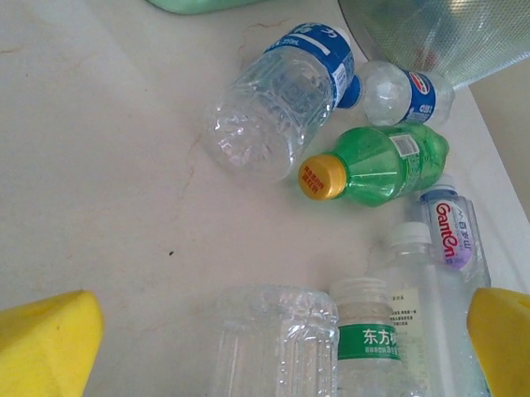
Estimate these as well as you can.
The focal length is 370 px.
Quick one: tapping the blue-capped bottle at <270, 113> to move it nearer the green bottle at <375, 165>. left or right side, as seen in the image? left
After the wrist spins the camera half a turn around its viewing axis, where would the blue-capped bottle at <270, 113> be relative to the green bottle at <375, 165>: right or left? right
